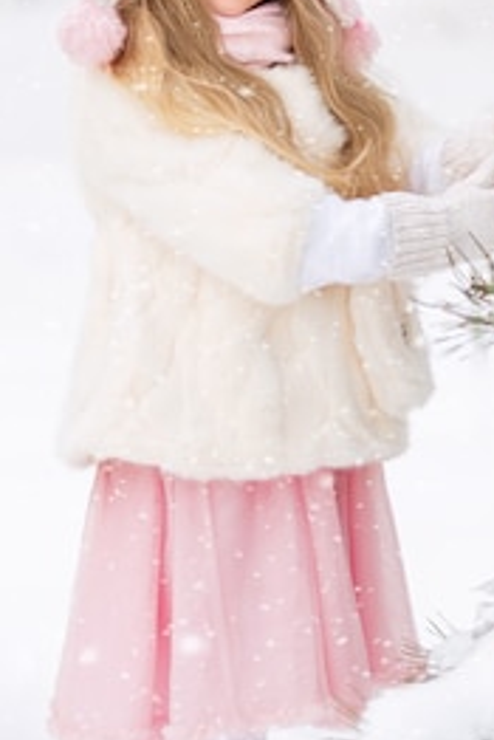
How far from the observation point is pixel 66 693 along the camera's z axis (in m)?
2.95

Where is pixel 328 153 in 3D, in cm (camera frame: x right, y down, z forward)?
(11, -29, 281)

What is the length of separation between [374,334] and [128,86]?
0.46m

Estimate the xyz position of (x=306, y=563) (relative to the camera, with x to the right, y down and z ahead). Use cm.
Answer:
(8, 26, 288)

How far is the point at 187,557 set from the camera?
284 centimetres

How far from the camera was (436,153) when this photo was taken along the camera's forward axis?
286 centimetres

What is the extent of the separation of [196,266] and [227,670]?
534 millimetres

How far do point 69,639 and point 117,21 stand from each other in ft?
2.77

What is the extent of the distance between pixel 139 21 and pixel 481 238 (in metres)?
0.53

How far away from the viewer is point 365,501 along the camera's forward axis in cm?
296

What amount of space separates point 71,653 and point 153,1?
884 millimetres

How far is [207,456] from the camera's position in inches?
108

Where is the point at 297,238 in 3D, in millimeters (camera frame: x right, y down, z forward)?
(62, -160, 2605)

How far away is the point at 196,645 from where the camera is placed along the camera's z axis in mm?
2837

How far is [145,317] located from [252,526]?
12.7 inches

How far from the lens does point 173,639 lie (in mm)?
2849

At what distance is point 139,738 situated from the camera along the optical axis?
2885 millimetres

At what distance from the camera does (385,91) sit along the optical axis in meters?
2.93
